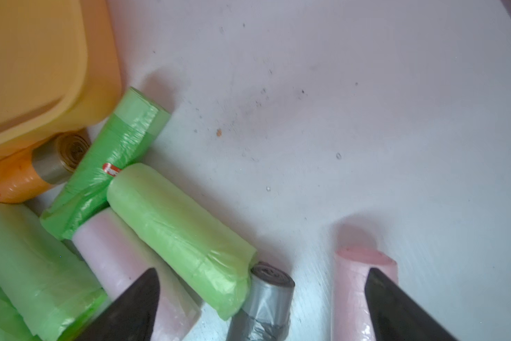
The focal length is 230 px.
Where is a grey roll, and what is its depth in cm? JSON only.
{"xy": [260, 324], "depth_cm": 19.4}
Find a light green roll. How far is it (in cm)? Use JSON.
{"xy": [207, 253], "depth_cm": 19.9}
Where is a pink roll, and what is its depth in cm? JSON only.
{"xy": [353, 337], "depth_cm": 18.5}
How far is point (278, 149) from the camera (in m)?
0.25
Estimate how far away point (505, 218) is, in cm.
21.7
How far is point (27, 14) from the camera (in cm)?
29.3
